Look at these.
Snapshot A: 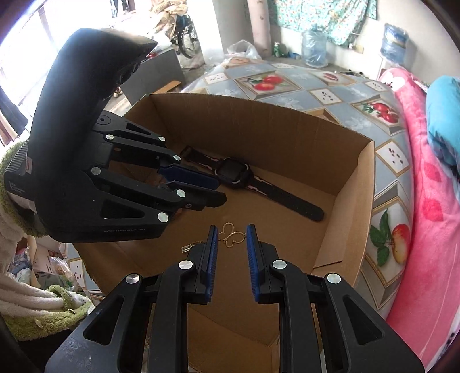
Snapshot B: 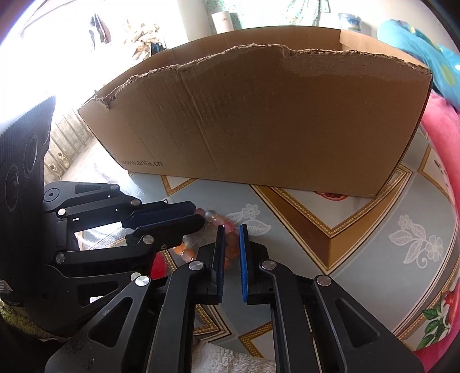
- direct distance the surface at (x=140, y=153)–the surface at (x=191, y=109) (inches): 3.5
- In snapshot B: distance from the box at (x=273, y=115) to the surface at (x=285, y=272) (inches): 3.0
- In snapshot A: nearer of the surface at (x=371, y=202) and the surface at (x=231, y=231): surface at (x=371, y=202)
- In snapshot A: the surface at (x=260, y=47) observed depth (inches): 52.1
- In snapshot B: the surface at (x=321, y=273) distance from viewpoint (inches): 3.9
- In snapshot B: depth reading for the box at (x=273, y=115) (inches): 3.3
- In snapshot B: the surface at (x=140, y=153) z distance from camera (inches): 6.1
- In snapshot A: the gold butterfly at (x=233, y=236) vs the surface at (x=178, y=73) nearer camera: gold butterfly at (x=233, y=236)
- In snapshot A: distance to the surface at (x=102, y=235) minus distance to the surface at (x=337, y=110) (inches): -8.4
